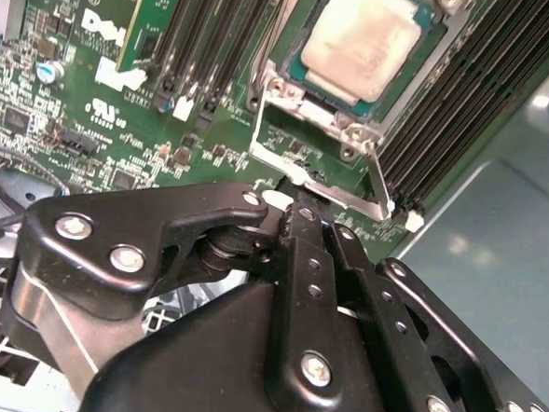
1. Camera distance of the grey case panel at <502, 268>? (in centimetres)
Approximately 16.0 cm.
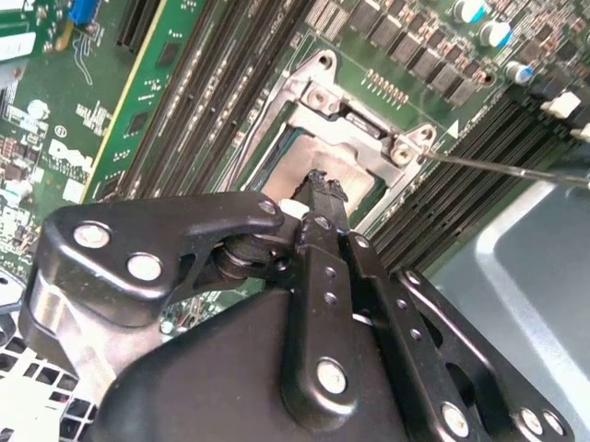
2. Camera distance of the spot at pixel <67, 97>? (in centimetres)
Approximately 15.4 cm.
